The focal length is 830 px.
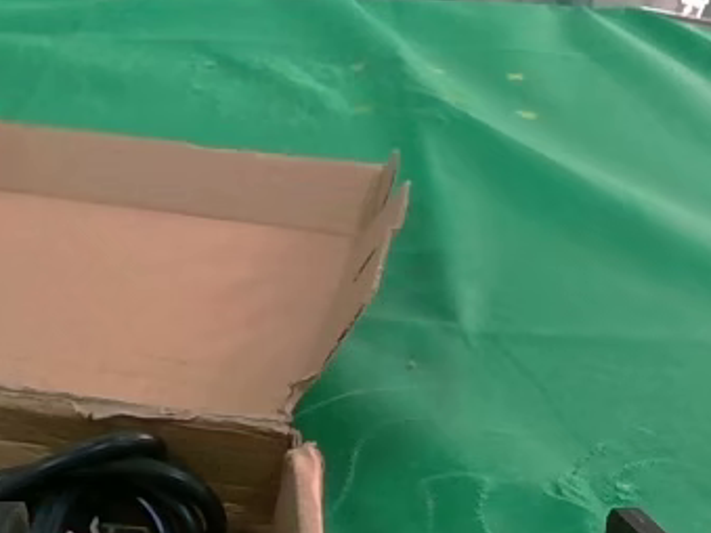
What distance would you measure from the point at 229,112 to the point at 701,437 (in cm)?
32.9

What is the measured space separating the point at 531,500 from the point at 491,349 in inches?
2.98

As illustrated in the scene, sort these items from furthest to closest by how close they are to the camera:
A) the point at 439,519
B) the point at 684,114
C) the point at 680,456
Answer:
1. the point at 684,114
2. the point at 680,456
3. the point at 439,519

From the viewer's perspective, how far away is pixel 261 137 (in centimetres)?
49.7

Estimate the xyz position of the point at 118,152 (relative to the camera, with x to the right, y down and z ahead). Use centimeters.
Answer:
(-13.1, -6.3, 44.0)

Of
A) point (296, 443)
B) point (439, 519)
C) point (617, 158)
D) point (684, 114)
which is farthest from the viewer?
point (684, 114)

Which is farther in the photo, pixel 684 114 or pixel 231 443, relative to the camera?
pixel 684 114

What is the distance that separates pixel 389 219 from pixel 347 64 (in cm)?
26.1

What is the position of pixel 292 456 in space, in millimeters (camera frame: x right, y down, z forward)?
(-18, 53, 236)

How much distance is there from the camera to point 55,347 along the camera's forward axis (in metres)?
0.303

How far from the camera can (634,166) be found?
0.492 meters

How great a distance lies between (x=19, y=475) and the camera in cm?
24.3

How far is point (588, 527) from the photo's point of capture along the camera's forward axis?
0.970 ft

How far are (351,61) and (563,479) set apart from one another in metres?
0.365

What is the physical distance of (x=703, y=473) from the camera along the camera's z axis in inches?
12.54

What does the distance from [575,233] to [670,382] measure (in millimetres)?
105

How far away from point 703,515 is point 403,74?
14.24 inches

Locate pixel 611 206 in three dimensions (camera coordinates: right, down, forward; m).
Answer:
(0.138, -0.033, 0.457)

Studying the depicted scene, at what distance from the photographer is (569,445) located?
0.324 meters

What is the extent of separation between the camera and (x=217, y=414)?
26.1cm

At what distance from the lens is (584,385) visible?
349 millimetres

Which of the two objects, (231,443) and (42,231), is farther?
(42,231)

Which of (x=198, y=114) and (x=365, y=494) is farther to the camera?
(x=198, y=114)
